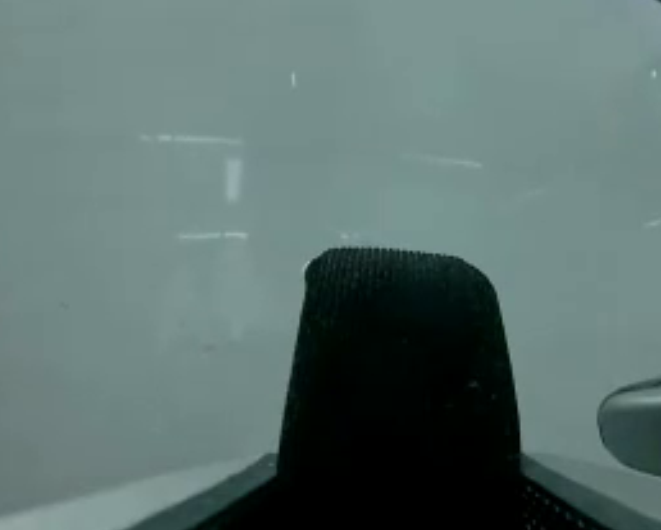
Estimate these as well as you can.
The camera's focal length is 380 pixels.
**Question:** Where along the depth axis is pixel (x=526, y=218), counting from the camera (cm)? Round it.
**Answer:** approx. 28 cm

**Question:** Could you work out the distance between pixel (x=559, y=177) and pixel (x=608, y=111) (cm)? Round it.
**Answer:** approx. 14 cm

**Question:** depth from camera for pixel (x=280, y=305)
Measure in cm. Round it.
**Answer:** approx. 23 cm

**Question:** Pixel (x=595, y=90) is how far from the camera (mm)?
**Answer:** approx. 344 mm

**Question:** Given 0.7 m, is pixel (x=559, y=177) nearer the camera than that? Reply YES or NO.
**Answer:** YES

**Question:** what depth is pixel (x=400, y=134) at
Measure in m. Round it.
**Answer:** approx. 0.27 m

